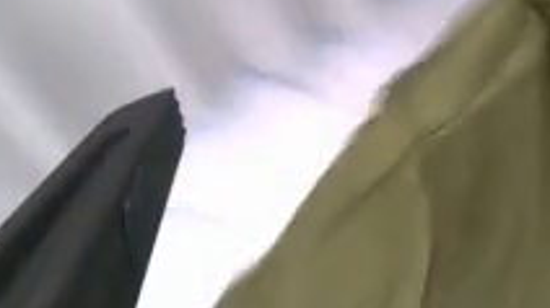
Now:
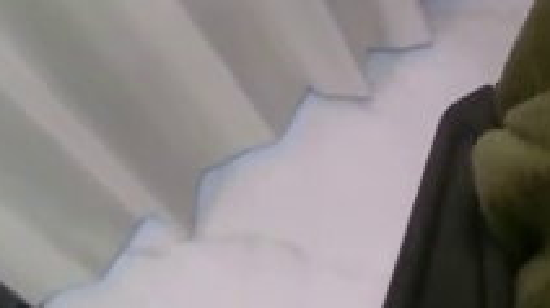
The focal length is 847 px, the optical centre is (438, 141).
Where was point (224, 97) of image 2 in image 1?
[156, 67]
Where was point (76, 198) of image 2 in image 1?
out of view
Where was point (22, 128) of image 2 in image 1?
out of view
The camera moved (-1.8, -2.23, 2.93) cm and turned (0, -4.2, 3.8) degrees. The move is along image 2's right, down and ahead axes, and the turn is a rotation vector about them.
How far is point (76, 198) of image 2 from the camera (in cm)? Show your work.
Match in image 1: out of view, so can't triangulate
Depth ≈ 144.2 cm
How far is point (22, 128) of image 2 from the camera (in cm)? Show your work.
Match in image 1: out of view, so can't triangulate
Depth ≈ 131.7 cm
